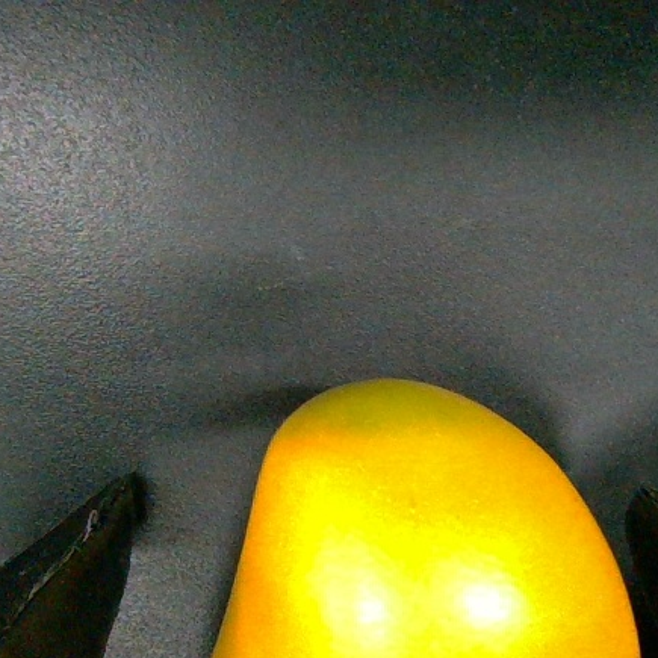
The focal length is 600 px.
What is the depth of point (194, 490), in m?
0.103
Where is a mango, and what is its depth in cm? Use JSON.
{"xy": [421, 592], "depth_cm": 6.5}
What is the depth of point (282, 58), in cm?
8.9
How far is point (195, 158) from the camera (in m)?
0.090
